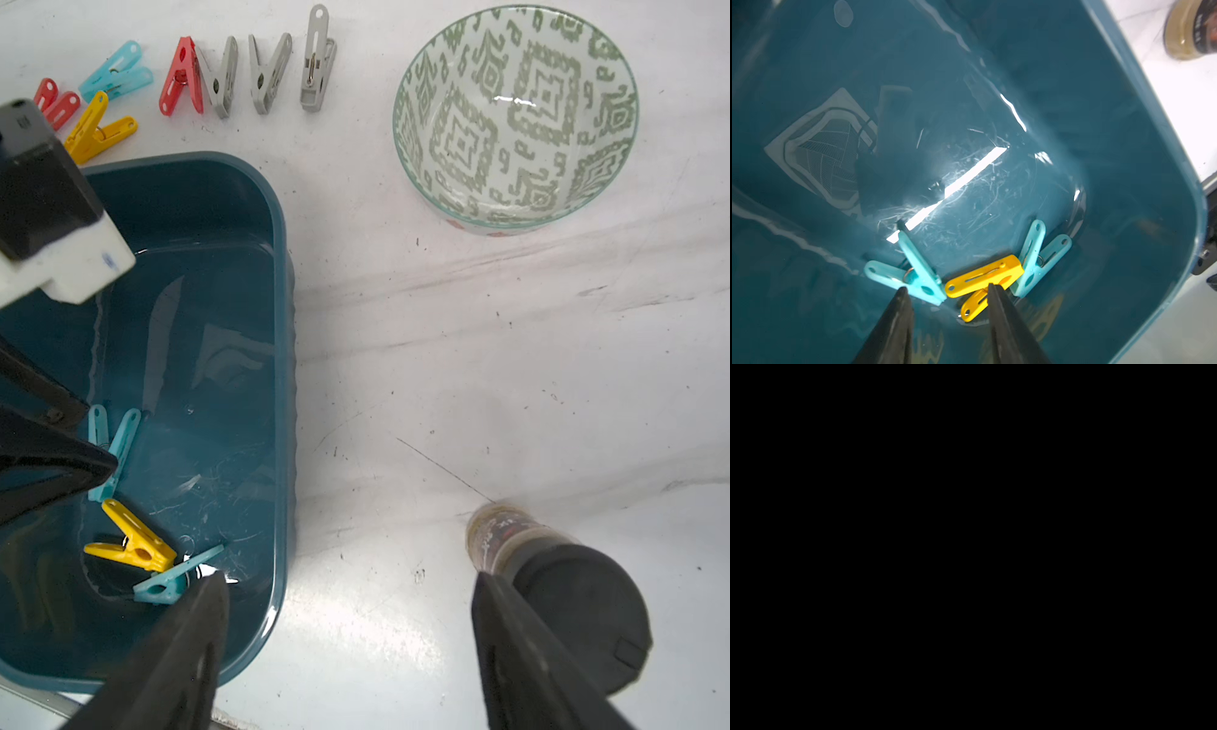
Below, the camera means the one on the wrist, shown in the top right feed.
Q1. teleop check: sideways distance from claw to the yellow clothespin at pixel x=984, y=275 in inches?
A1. 1.1 right

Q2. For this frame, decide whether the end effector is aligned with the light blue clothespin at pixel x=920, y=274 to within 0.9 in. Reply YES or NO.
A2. NO

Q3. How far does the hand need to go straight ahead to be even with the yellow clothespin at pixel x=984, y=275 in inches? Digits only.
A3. 1.9

